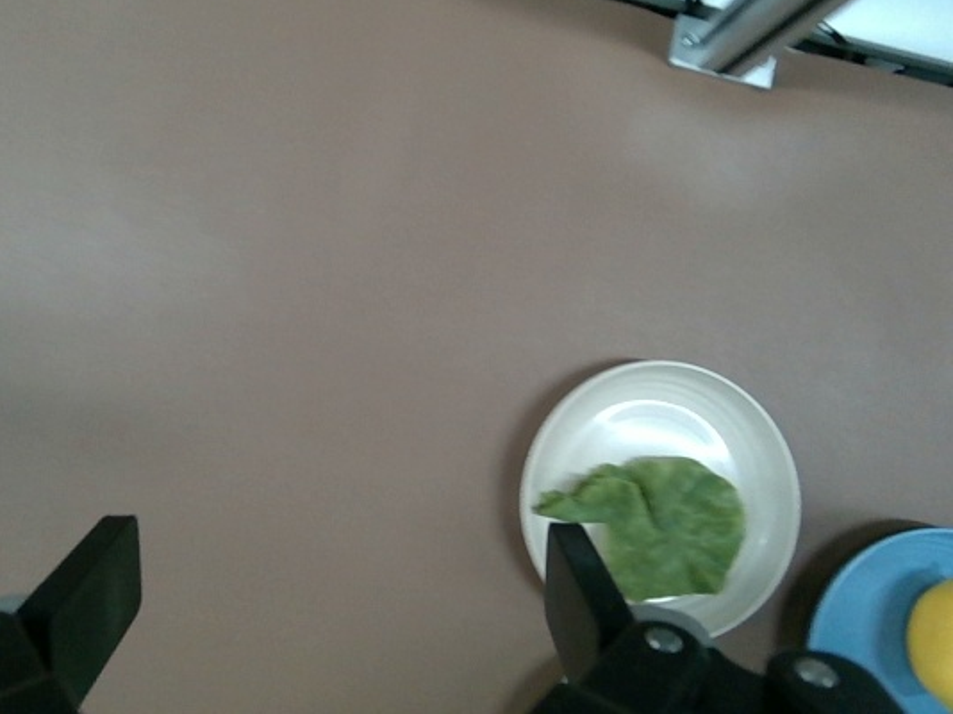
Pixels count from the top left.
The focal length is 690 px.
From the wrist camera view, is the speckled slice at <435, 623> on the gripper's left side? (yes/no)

can't see any speckled slice

